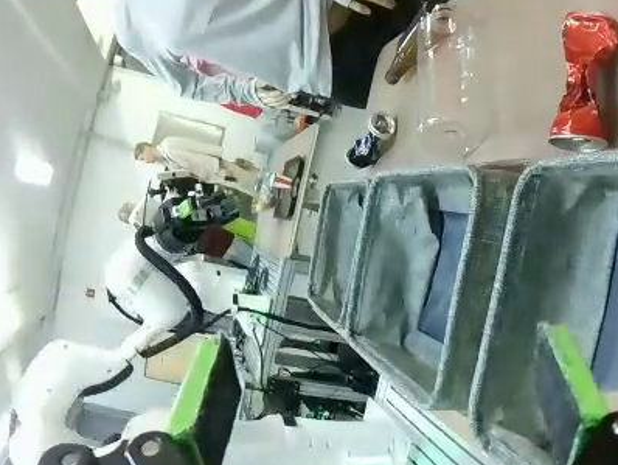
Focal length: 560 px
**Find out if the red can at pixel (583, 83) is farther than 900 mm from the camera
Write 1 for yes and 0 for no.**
0

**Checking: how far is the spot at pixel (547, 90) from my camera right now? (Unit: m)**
Somewhere near 0.534 m.

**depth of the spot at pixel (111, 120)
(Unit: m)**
4.965 m.

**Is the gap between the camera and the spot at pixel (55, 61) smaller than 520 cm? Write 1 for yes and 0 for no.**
1

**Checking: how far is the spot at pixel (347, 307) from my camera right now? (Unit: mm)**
749 mm, roughly.

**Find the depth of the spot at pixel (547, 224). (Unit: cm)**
40.9 cm from the camera.

